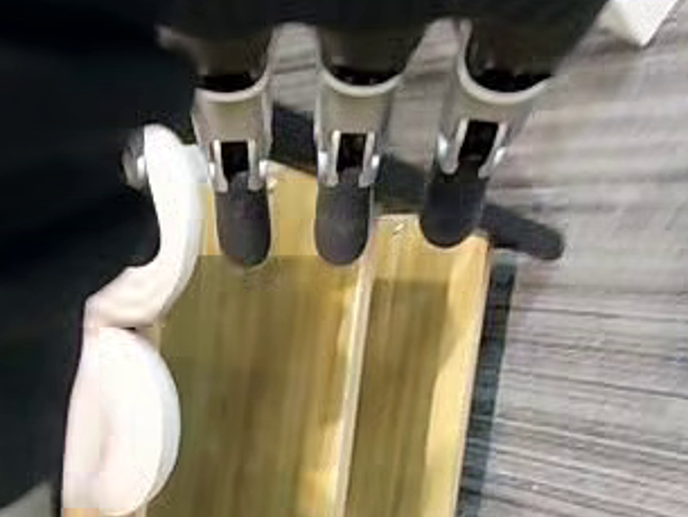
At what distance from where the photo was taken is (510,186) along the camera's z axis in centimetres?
73.6

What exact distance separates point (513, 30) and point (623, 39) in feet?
2.193

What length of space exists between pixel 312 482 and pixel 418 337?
8.07 inches

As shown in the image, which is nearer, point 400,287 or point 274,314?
point 274,314

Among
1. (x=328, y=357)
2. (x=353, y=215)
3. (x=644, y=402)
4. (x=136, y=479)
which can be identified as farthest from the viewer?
(x=644, y=402)

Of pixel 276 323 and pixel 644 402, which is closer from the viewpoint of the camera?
pixel 276 323

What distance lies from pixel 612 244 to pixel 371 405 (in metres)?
0.245

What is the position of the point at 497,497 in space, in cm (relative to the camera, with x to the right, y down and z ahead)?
(14.7, 22.9, 68.7)

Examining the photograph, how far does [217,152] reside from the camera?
0.153m

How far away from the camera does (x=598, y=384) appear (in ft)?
2.169

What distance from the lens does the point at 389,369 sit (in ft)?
2.113

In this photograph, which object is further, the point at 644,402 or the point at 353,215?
the point at 644,402

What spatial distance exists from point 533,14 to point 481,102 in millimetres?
53

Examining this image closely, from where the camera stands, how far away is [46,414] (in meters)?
0.058

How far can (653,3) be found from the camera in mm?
656

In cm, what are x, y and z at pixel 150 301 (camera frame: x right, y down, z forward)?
(-8.1, 1.7, 29.2)

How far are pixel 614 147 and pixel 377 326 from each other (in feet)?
0.813

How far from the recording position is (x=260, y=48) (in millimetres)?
121

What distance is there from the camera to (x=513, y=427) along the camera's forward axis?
0.693 meters

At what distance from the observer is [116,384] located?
0.303 meters

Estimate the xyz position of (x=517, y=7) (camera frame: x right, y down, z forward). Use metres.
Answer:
(0.015, -0.023, 0.076)

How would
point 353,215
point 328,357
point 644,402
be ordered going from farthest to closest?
point 644,402 > point 328,357 > point 353,215
